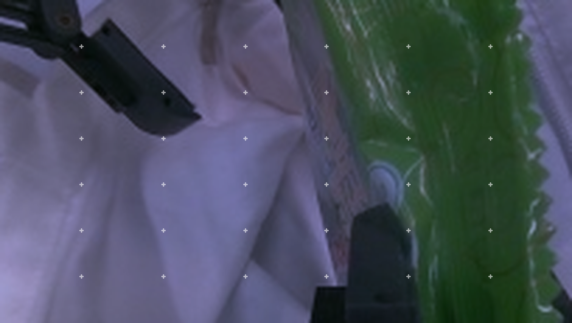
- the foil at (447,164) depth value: 3.2 inches.
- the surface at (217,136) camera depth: 11.4 inches.
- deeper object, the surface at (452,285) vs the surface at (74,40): The surface at (74,40).
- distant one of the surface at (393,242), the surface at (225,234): The surface at (225,234).
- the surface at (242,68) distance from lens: 12.1 inches.
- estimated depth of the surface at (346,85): 3.8 inches.
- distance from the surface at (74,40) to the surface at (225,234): 3.8 inches.
